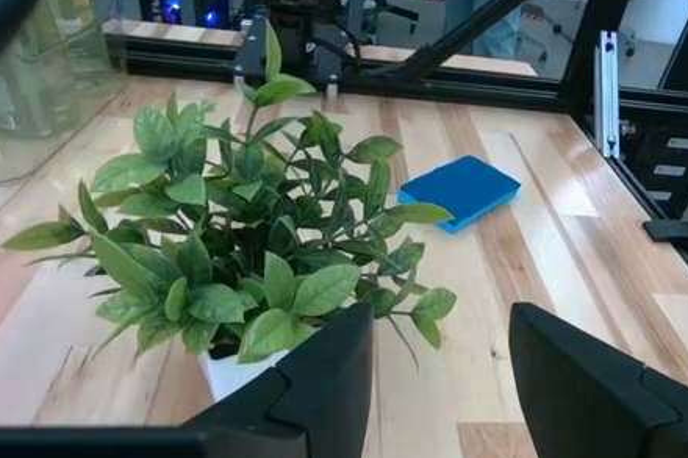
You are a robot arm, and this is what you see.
Prompt: Distance between end-effector fingertips and the blue brush?
[a] 76 mm
[b] 355 mm
[c] 165 mm
[d] 35 mm
Response: b

Prompt: What's the lateral misalignment of the plant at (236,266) relative to the jaws?
[a] left by 75 mm
[b] right by 75 mm
Response: a

Prompt: How much does the wrist need to advance for the fingertips to be even with the plant?
[a] 44 mm
[b] 88 mm
Response: b

